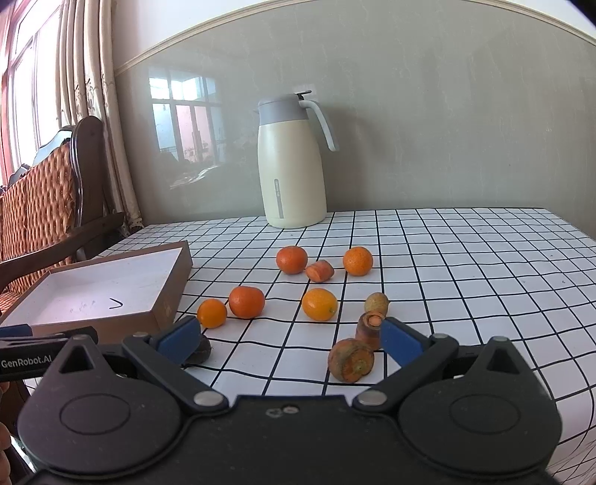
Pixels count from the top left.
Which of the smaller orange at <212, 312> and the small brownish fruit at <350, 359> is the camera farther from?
The smaller orange.

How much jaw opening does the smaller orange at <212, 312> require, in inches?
About 1.3 inches.

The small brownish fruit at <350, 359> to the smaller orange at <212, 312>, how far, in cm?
About 15.6 centimetres.

